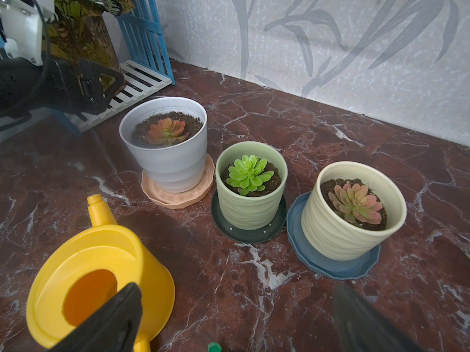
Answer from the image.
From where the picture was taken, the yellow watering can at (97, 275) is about 186 millimetres away.
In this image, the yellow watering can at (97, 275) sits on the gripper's left.
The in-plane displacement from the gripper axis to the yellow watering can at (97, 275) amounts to 131 millimetres to the left and 71 millimetres down.
